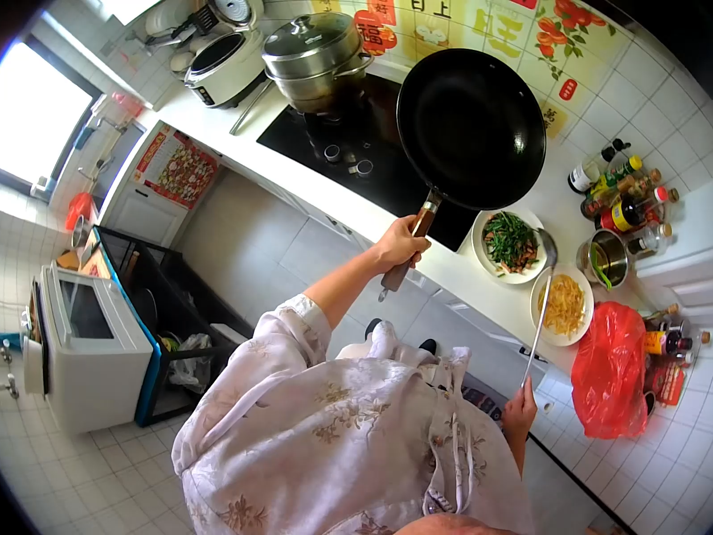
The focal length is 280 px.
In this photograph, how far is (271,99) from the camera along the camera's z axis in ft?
2.776

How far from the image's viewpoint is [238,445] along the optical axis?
0.166m

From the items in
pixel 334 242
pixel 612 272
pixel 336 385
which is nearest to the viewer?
pixel 336 385

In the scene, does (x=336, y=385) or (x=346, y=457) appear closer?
(x=346, y=457)

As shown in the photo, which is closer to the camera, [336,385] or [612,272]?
[336,385]

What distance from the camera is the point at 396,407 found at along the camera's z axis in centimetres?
25.9

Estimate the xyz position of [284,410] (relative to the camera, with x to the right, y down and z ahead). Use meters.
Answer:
(-0.068, 0.130, 0.222)

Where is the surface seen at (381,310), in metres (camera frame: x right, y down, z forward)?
(0.135, 0.233, 1.463)

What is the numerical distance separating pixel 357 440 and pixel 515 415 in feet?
1.221

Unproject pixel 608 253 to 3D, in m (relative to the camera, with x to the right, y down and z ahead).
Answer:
(0.717, -0.049, 0.533)

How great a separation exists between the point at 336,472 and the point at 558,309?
0.644 metres

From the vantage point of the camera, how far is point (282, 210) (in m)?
1.559

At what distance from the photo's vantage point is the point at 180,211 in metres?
1.604

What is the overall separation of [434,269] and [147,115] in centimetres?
168.7

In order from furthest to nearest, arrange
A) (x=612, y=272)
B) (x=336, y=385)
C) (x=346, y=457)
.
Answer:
(x=612, y=272), (x=336, y=385), (x=346, y=457)

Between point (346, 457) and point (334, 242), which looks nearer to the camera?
point (346, 457)

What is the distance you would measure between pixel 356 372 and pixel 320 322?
113mm

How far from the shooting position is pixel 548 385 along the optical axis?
3.452 feet

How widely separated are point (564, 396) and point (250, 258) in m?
1.872

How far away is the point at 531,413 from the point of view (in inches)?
15.00

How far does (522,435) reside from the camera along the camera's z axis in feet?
1.236

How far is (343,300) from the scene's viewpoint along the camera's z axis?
0.421 m

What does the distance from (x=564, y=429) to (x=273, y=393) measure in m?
1.170
